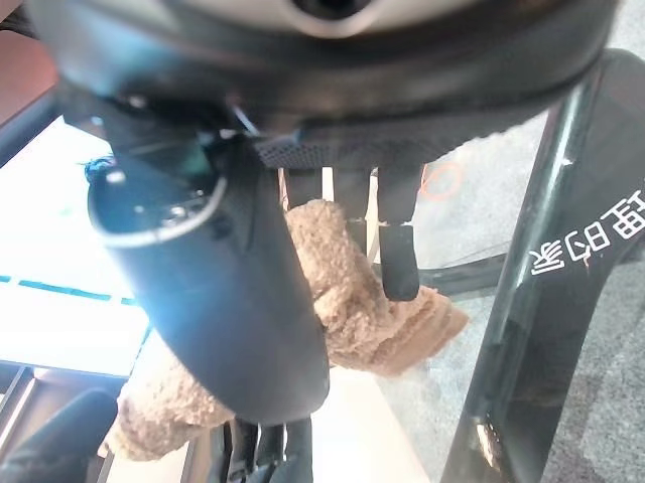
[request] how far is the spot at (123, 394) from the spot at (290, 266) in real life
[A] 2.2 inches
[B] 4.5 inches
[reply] B
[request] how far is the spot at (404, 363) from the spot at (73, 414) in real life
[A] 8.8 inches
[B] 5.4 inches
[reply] B
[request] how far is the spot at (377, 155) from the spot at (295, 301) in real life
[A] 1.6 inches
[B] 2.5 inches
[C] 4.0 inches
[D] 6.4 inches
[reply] A
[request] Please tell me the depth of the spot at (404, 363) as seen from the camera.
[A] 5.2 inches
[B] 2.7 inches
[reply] A
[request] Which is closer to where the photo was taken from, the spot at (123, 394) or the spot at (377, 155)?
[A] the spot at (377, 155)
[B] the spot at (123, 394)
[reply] A
